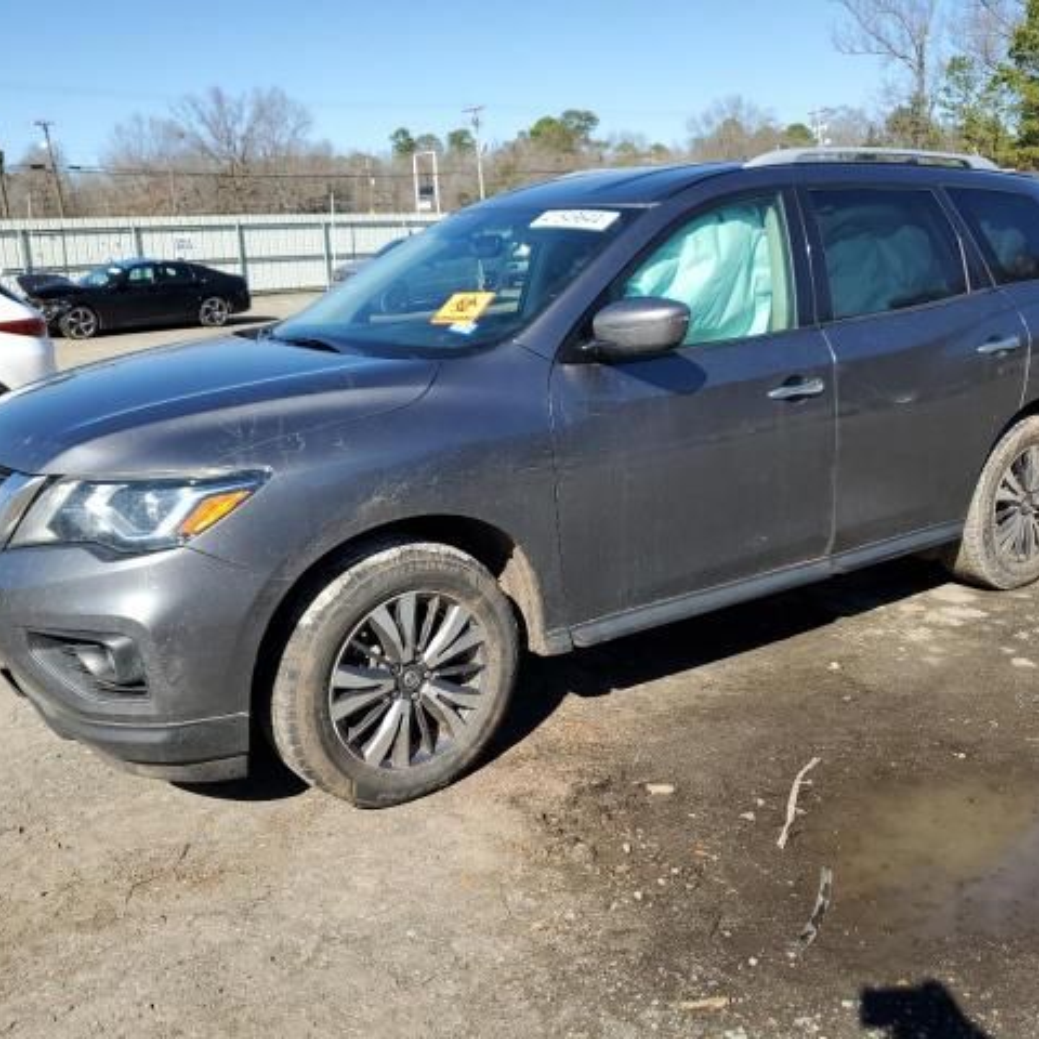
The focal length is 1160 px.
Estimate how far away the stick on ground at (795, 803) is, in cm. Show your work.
Edges: (813, 756), (777, 848)
Physical size ≈ 29.3 cm
Size in the image = √((813 - 777)² + (848 - 756)²) = 99 px
Depth = focal length × physical size / size in the image = 1160 × 29.3 / 99 = 343.3 cm
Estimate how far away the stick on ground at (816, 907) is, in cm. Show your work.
Edges: (830, 867), (804, 948)
Physical size ≈ 21.3 cm
Size in the image = √((830 - 804)² + (948 - 867)²) = 85 px
Depth = focal length × physical size / size in the image = 1160 × 21.3 / 85 = 290.7 cm
